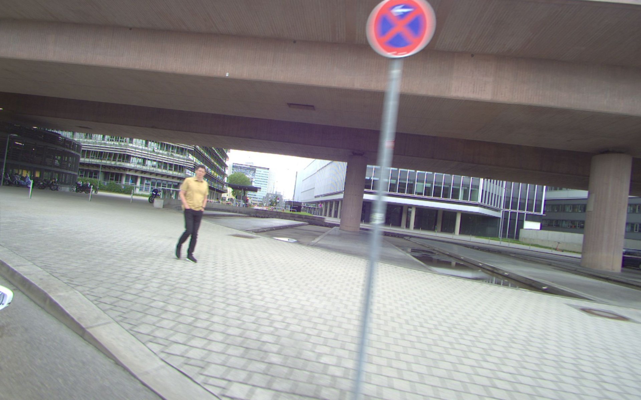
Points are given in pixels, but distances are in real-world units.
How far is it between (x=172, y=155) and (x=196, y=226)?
262ft

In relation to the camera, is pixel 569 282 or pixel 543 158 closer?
pixel 569 282

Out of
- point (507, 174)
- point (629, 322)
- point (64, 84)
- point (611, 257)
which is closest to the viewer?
point (629, 322)

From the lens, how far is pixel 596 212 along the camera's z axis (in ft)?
69.1

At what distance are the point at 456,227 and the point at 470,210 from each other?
387 cm

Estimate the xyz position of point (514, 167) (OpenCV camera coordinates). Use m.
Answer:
(18.06, -3.79, 30.90)

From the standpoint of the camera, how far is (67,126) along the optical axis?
39078 millimetres

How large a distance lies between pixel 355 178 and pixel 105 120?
27.1 metres

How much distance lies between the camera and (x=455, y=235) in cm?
6142

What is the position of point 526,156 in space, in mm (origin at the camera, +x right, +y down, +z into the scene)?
(19136, -4711, 30805)

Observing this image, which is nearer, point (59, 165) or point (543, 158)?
point (543, 158)

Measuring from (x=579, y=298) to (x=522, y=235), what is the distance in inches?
2299

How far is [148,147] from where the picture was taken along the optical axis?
247 ft

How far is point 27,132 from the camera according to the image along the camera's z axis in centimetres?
3554

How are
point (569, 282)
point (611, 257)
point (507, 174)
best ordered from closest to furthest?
point (569, 282) < point (611, 257) < point (507, 174)

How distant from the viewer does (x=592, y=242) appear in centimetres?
2108

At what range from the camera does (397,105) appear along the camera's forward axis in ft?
7.08

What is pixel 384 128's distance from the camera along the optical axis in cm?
225

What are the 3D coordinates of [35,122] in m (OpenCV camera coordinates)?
(-34.37, -9.94, 39.47)

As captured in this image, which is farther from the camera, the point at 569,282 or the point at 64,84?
the point at 64,84

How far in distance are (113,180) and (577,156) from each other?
8330cm

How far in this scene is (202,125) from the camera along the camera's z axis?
33.8m

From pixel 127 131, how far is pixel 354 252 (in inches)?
1411
